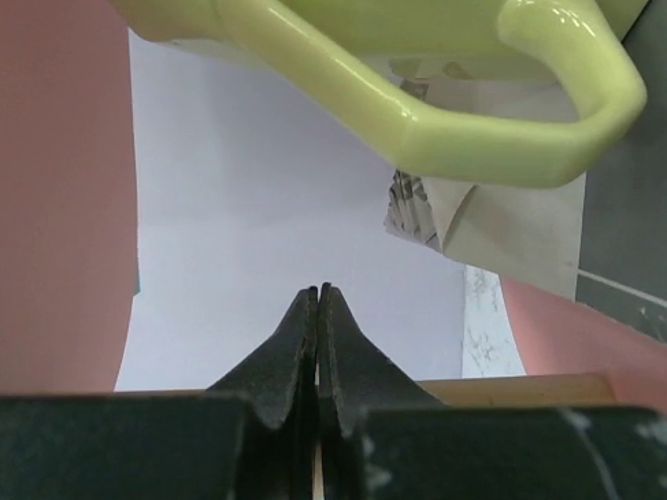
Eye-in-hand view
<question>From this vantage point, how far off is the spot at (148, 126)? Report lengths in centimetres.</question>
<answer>33.5 cm</answer>
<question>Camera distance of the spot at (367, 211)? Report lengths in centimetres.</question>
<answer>35.8 cm</answer>
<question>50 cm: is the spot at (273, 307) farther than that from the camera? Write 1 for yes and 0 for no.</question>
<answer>0</answer>
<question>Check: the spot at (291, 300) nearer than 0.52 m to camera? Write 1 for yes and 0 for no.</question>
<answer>1</answer>
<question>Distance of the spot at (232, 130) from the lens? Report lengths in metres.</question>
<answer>0.338 m</answer>
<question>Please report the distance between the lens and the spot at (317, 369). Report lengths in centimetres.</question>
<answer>9.1 cm</answer>
